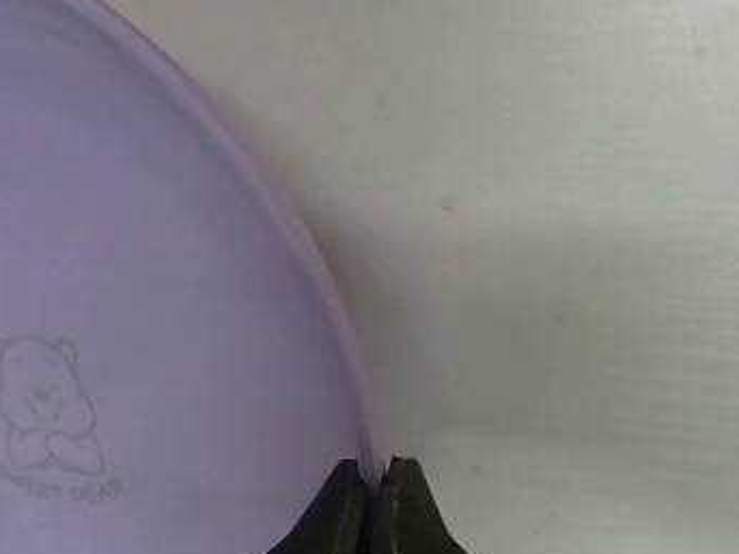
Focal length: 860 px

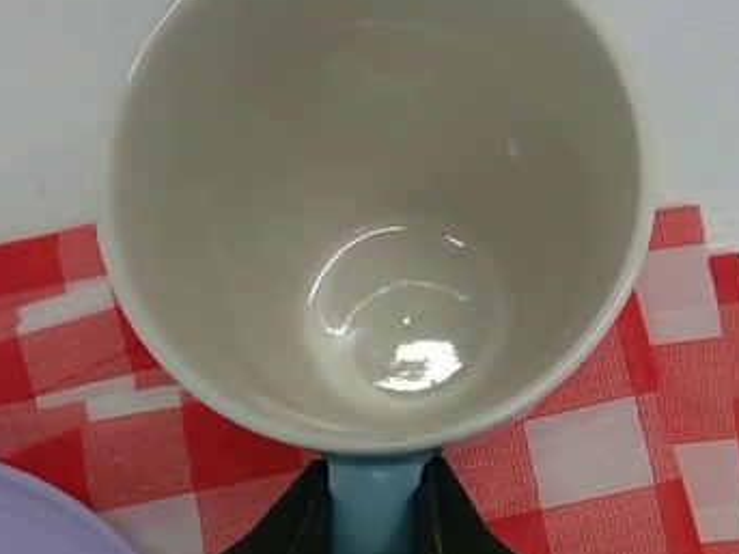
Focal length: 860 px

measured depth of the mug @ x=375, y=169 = 175 millimeters.
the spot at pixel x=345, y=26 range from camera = 151 millimeters.
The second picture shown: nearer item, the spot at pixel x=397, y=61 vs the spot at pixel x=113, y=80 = The spot at pixel x=397, y=61.
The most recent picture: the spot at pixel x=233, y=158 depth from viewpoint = 157 millimeters.
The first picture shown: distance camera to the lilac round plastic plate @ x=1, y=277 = 189 millimeters.
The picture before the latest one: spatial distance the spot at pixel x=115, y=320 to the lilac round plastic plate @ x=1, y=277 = 29 millimeters.
